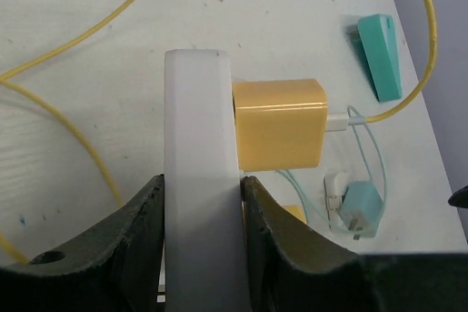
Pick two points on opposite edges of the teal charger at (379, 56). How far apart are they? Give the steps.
Physical span ≈ 13.0 cm
Endpoints: (374, 14), (386, 100)
Span in the image = √((386 - 374)² + (100 - 14)²) = 87 px
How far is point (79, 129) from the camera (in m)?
0.215
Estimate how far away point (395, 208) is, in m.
0.501
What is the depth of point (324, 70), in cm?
44.6
